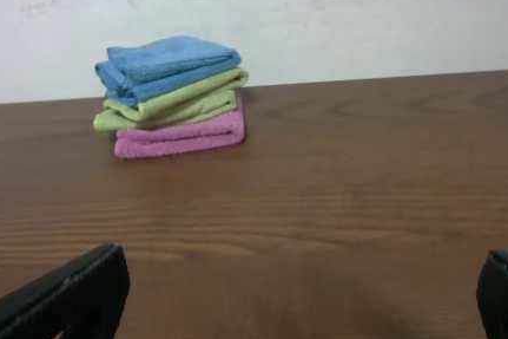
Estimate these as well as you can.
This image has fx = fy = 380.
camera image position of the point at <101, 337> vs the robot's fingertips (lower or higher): Lower.
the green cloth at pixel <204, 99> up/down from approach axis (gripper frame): Down by 10.6cm.
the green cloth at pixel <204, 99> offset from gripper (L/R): Left by 12.1cm.
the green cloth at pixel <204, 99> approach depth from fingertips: 38.0cm.
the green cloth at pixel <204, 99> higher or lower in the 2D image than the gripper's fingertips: Higher.
